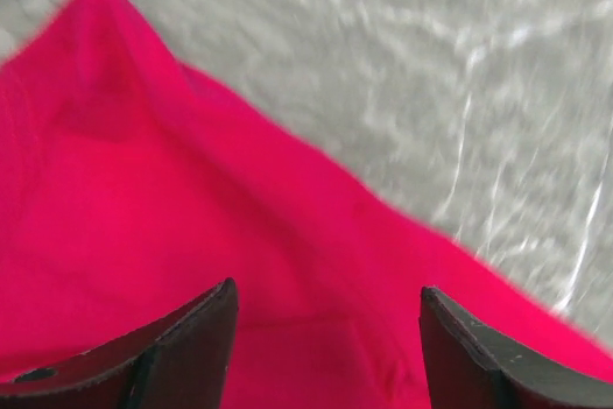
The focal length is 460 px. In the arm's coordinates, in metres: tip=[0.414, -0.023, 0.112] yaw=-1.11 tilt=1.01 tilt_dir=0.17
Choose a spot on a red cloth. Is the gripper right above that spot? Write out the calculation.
Red cloth: at (133, 185)
Where the gripper would land: (258, 284)
Error right in the image ≈ -0.061 m
Error up in the image ≈ 0.046 m
Image right, in the arm's axes = (cos(yaw), sin(yaw)) = (cos(-1.11), sin(-1.11)) = (0.445, -0.896)
Image up, in the arm's axes = (-sin(yaw), cos(yaw)) = (0.896, 0.445)
Move = error right * image right + error up * image up = -0.061 * (0.445, -0.896) + 0.046 * (0.896, 0.445) = (0.014, 0.075) m
Target = tip + move = (0.414, -0.023) + (0.014, 0.075) = (0.428, 0.052) m
Distance to move = sqrt(0.014^2 + 0.075^2) = 0.076 m
Lined up (within 0.02 m)? 0.076 >= 0.02, so no
